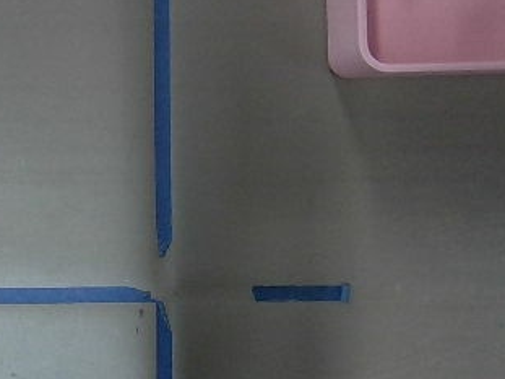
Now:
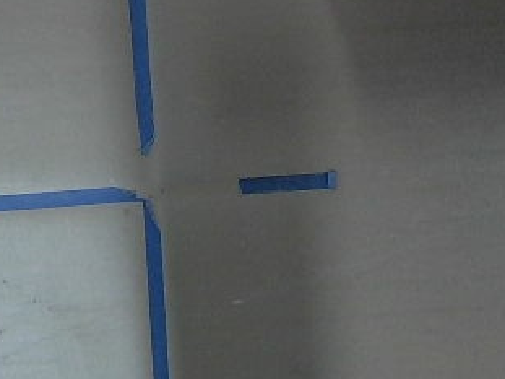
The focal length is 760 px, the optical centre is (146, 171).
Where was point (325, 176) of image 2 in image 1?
[338, 289]
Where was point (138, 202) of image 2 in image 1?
[152, 303]
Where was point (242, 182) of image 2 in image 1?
[256, 290]
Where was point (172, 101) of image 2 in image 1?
[191, 206]
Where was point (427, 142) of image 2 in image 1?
[441, 261]
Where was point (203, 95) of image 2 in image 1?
[222, 202]
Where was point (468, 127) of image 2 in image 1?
[482, 249]
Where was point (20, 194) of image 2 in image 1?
[36, 288]
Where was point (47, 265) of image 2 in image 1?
[58, 361]
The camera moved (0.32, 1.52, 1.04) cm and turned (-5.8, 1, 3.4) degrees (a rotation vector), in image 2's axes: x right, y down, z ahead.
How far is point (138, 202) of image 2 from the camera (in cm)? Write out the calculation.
Same point in image 1: (152, 303)
Lens distortion: small
With the camera's turn undone = (152, 303) rotated by (5.8, -1, -3.4) degrees = (144, 225)
Parallax in y = 225 - 202 = 23 px
Pixels from centre = 225 - 171 = 54 px
Depth = (focal length * move down - pixels from centre * move ahead) / parallax = (760 * 1.52 - 54 * 1.04) / 23 = (1155.2 - 56.16) / 23 = 1099.04 / 23 = 47.8 cm
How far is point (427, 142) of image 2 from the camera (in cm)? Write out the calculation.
Same point in image 1: (441, 261)
Lens distortion: small
With the camera's turn undone = (441, 261) rotated by (5.8, -1, -3.4) degrees = (427, 166)
Parallax in y = 166 - 142 = 24 px
Pixels from centre = 166 - 171 = -5 px
Depth = (focal length * move down - pixels from centre * move ahead) / parallax = (760 * 1.52 - (-5) * 1.04) / 24 = (1155.2 - (-5.2)) / 24 = 1160.4 / 24 = 48.4 cm
